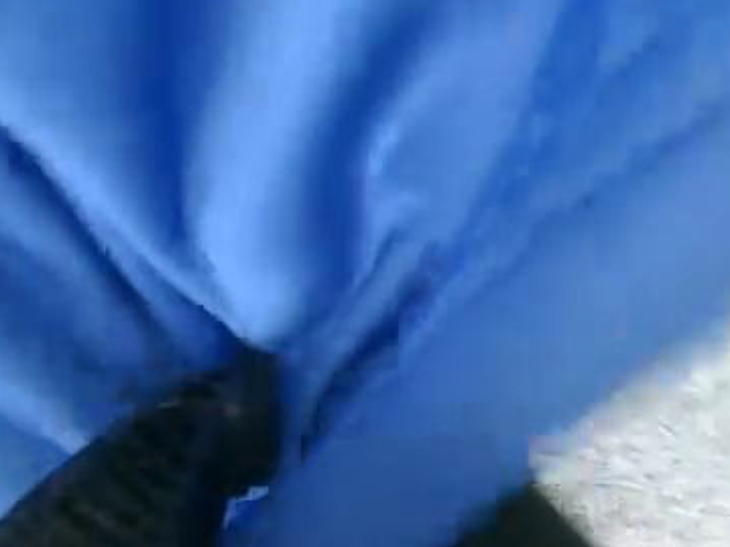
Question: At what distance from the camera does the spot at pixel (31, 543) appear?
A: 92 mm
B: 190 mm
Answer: A: 92 mm

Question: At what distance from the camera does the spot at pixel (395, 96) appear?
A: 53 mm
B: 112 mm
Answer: B: 112 mm

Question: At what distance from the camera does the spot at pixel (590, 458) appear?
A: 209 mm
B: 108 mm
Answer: A: 209 mm

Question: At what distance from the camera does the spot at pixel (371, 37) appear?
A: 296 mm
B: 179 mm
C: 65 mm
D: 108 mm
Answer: D: 108 mm

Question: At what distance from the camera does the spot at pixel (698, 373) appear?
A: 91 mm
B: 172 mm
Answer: B: 172 mm

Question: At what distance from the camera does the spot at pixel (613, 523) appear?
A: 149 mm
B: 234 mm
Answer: B: 234 mm

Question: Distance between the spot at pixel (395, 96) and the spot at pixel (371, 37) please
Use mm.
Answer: 8 mm

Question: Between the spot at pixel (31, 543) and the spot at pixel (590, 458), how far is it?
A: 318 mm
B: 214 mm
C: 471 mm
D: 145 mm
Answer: D: 145 mm

